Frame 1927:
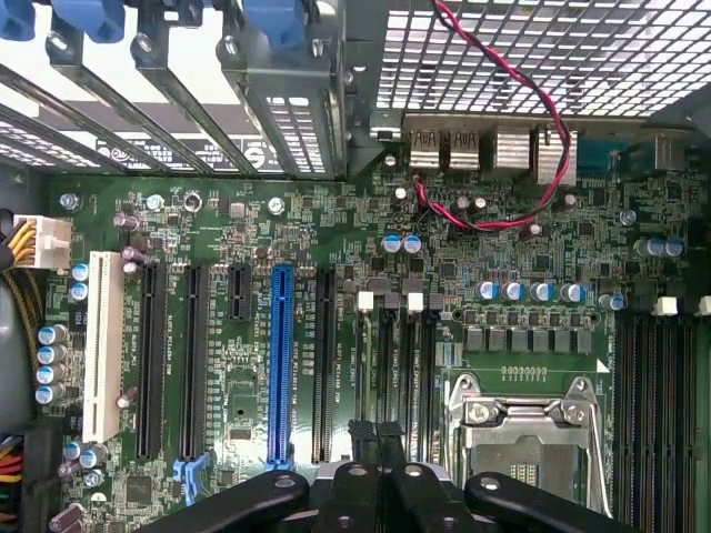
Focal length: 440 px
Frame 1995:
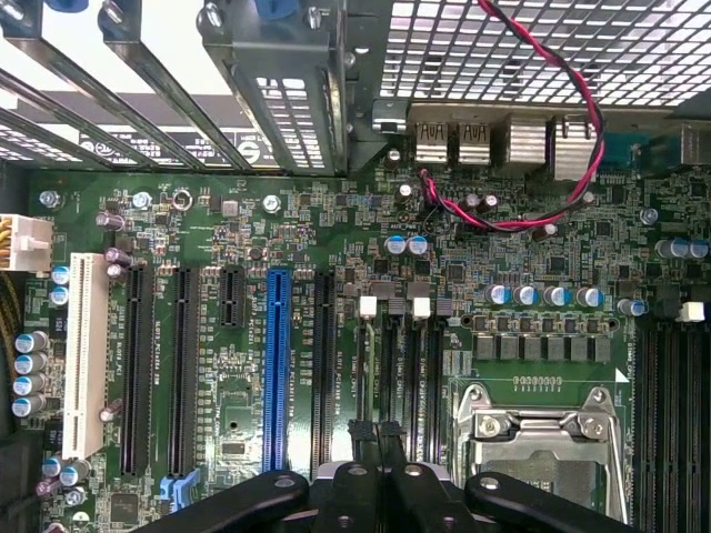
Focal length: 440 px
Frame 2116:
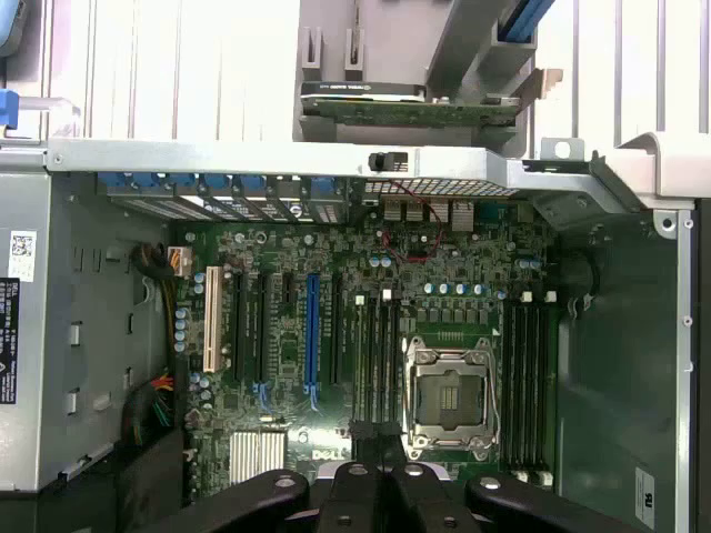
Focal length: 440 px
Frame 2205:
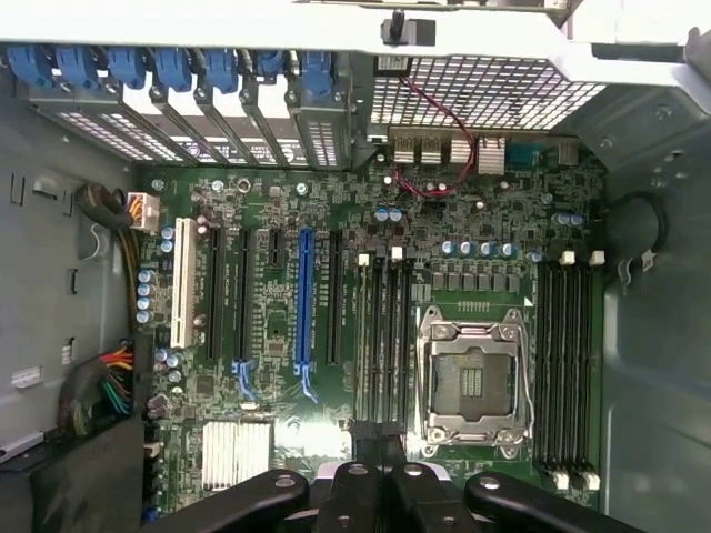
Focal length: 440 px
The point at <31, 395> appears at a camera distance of 214 millimeters.
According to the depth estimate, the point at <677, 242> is 240 millimeters from the camera.
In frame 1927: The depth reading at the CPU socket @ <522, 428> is 202 millimeters.
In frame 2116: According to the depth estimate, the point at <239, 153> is 220 millimeters from the camera.
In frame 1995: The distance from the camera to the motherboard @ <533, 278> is 197 millimeters.
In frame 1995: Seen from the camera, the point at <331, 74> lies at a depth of 101 millimeters.
